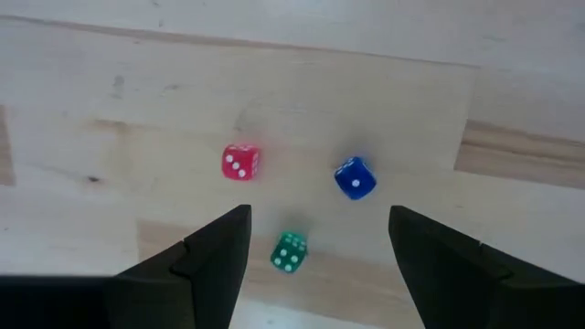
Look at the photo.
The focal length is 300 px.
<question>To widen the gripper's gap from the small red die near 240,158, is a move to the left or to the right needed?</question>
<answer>right</answer>
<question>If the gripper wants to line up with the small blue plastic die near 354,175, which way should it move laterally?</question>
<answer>right</answer>
